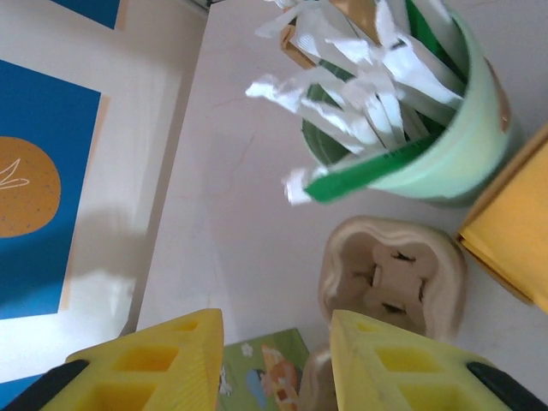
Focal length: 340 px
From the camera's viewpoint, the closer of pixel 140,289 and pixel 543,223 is pixel 543,223.
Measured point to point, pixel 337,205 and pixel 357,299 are 0.12 m apart.
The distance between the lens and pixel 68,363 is 0.06 m.
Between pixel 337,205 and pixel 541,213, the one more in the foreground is pixel 541,213.
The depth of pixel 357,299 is 0.30 m.
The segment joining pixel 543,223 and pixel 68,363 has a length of 0.28 m.
